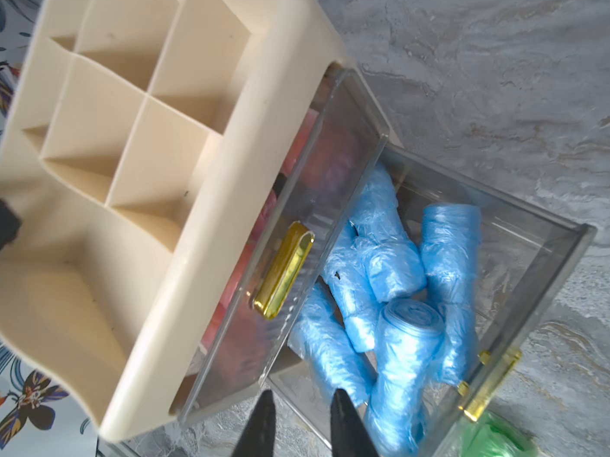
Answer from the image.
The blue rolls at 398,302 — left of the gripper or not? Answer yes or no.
no
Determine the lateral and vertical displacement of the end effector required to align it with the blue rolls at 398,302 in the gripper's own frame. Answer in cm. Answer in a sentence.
It's 5.9 centimetres right and 3.1 centimetres down in the gripper's frame.
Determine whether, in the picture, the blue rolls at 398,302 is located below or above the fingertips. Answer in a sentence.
The blue rolls at 398,302 appears above the fingertips in the picture.
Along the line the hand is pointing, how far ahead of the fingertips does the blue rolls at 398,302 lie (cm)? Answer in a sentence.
The approach-axis offset between the TCP and the blue rolls at 398,302 is 9.2 centimetres.
